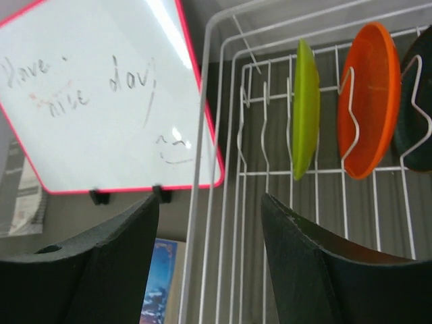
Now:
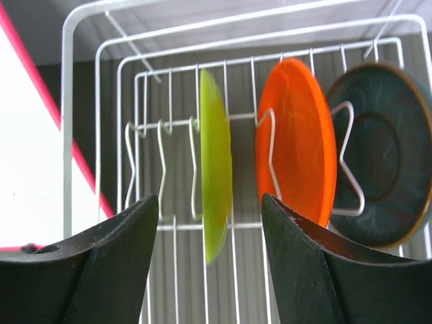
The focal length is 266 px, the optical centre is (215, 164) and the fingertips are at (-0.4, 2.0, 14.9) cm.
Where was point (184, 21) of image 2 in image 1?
[285, 19]
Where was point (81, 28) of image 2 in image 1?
[212, 33]
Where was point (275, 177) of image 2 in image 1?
[353, 118]
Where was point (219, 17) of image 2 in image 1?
[311, 12]
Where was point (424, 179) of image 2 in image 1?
out of view
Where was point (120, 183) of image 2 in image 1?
[229, 137]
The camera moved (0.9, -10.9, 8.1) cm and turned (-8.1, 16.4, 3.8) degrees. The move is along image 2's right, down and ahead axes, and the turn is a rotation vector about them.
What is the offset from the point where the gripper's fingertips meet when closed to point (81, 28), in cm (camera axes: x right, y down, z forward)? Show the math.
In image 1: (212, 33)
Lens distortion: small
Corrected for the turn = (212, 33) rotated by (8.1, -16.4, -3.8) degrees = (118, -23)
Disparity in y = -23 − 28 = -51 px
Pixels from centre = -23 − 164 = -187 px
Depth = (focal length × move down − pixels from centre × move ahead) ÷ disparity = (266 × (-10.9) − (-187) × 8.1) ÷ (-51) = (-2899.4 − (-1514.7)) ÷ (-51) = -1384.7 ÷ (-51) = 27.2 cm
Right of the camera ≈ -14.0 cm
Down from the camera ≈ -14.1 cm
From the fingertips = (right, down, depth) − fingertips = (-14.0, -14.1, 27.2) − (-0.4, 2.0, 14.9) = (-13.6, -16.1, 12.3) cm
Between the fingers? no
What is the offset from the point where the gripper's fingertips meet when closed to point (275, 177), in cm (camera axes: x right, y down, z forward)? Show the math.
In image 1: (353, 118)
Lens distortion: small
Corrected for the turn = (353, 118) rotated by (8.1, -16.4, -3.8) degrees = (266, 78)
Disparity in y = 78 − 177 = -99 px
Pixels from centre = 78 − 164 = -86 px
Depth = (focal length × move down − pixels from centre × move ahead) ÷ disparity = (266 × (-10.9) − (-86) × 8.1) ÷ (-99) = (-2899.4 − (-696.6)) ÷ (-99) = -2202.8 ÷ (-99) = 22.3 cm
Right of the camera = (x − centre x) × depth ÷ focal length = (275 − 215) × 22.3 ÷ 266 = 5.0 cm
Down from the camera = (y − centre y) × depth ÷ focal length = (177 − 164) × 22.3 ÷ 266 = 1.1 cm
From the fingertips = (right, down, depth) − fingertips = (5.0, 1.1, 22.3) − (-0.4, 2.0, 14.9) = (5.4, -0.9, 7.4) cm
Between the fingers? no
